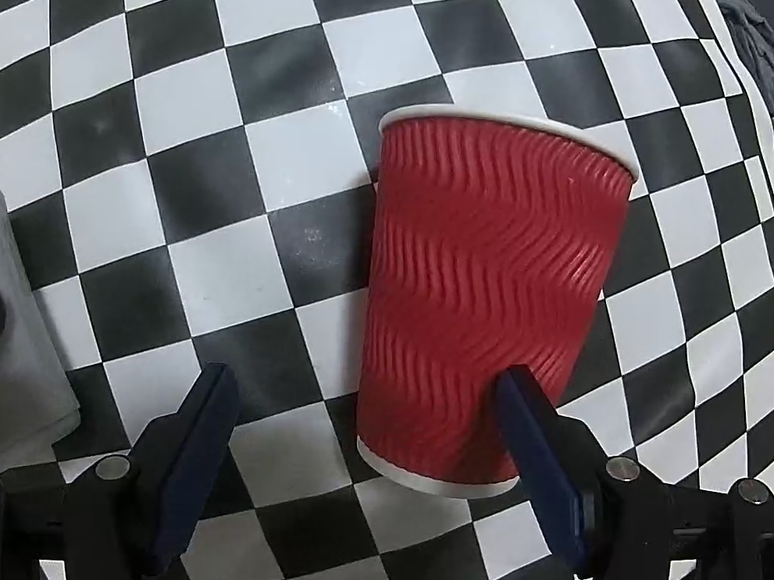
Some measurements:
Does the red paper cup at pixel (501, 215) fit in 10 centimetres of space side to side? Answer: Yes
